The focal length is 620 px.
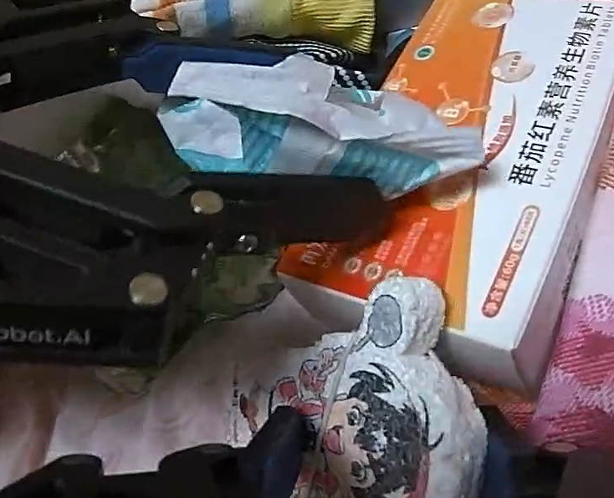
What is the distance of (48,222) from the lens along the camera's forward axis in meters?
0.121

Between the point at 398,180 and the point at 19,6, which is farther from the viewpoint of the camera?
the point at 19,6

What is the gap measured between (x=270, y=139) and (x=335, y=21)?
11.1 centimetres

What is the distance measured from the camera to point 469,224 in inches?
6.09

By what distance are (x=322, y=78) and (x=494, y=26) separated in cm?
7.5

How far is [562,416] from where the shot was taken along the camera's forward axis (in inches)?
5.55

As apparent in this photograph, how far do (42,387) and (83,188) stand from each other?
0.185 m

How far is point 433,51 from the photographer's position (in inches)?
7.68

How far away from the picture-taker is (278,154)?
15.2 centimetres

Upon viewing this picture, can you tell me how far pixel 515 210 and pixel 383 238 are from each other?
36 mm

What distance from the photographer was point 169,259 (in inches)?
4.62

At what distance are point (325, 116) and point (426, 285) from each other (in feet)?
0.152

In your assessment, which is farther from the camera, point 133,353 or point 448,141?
point 448,141

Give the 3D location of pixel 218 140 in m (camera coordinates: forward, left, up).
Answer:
(0.159, 0.023, 0.028)

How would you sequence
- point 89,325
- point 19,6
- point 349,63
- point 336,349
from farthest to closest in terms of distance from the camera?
point 349,63 → point 19,6 → point 336,349 → point 89,325

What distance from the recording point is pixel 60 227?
12.1 centimetres

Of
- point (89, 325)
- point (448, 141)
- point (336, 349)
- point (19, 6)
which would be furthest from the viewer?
point (19, 6)

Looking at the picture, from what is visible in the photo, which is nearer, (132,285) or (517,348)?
(132,285)

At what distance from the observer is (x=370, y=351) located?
0.126 m

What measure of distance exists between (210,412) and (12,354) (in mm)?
129

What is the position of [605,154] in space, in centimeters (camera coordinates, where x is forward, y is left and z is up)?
(15.3, -8.0, 2.6)

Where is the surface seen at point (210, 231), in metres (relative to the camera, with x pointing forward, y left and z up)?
(0.126, 0.020, 0.004)

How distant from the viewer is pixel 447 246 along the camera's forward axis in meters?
0.155
